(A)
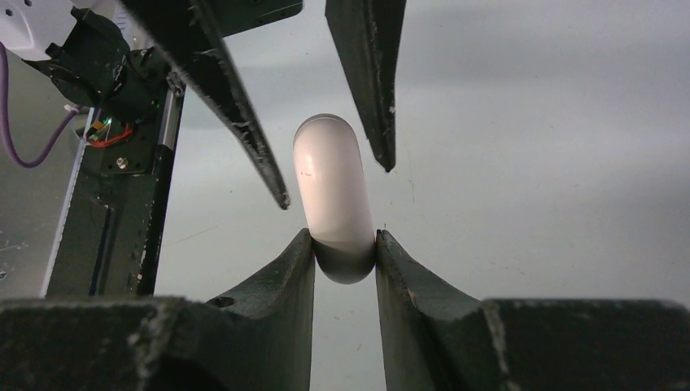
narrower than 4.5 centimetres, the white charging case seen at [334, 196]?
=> Yes.
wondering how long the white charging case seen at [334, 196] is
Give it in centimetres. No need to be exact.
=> 6
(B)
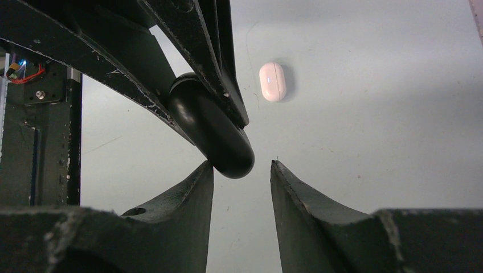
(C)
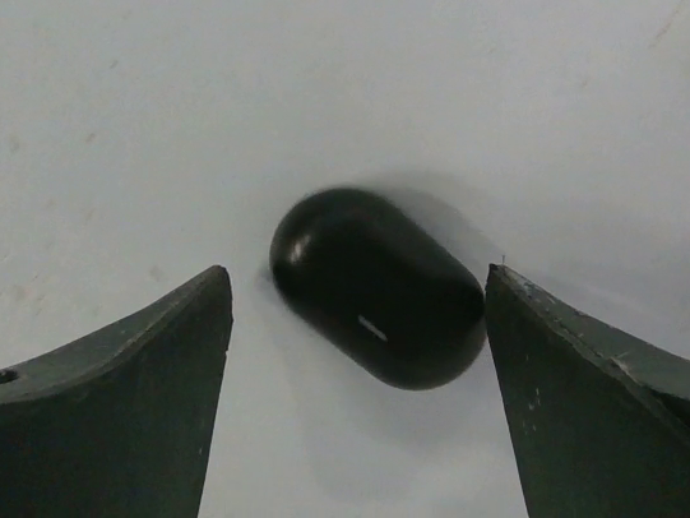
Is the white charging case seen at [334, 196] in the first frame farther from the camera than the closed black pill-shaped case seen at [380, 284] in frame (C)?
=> No.
